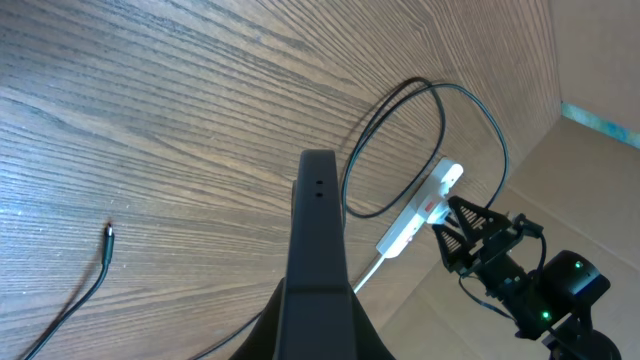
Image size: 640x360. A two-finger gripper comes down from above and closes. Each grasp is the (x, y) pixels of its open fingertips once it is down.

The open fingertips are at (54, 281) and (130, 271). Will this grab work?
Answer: Yes

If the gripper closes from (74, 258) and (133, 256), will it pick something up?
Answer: Yes

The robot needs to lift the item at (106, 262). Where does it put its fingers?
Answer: [[79, 272], [115, 271]]

